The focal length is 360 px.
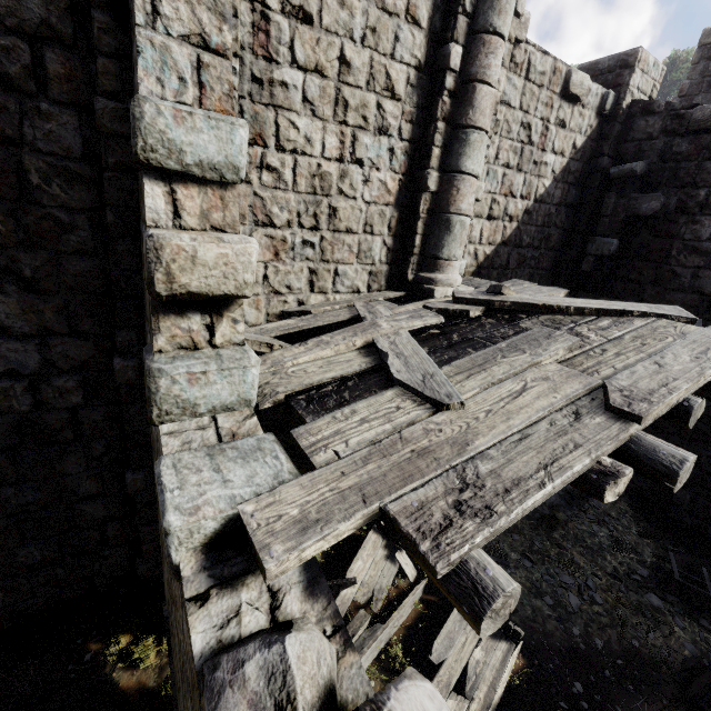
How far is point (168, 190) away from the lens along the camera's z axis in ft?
9.63

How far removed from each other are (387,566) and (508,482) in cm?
472

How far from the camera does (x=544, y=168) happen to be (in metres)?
7.43

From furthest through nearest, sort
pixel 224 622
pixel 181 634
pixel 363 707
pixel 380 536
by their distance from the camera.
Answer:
1. pixel 380 536
2. pixel 181 634
3. pixel 224 622
4. pixel 363 707

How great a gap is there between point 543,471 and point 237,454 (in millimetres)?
2079

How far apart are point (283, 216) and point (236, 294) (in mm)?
2502

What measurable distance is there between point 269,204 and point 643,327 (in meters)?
5.13

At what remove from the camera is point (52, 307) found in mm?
3973

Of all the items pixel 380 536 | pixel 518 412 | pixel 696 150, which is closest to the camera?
pixel 518 412

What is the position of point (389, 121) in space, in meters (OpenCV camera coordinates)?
(0.51, -3.50, 5.33)

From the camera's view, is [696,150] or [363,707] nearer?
[363,707]

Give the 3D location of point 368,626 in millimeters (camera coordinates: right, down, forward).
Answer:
(190, 4016, 5277)

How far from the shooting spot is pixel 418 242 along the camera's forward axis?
6.03m

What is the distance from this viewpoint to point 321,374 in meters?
3.54

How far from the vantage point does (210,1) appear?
2.95m

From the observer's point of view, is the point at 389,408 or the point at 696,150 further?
the point at 696,150

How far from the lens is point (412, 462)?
241 centimetres

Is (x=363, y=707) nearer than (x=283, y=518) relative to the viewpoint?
Yes

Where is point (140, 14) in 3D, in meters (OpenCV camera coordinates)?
(-1.63, -2.58, 2.69)

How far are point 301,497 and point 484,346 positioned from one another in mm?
2864

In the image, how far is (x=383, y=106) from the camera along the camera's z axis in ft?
17.1

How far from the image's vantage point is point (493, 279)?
781 cm

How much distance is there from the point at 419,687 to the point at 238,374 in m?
2.30
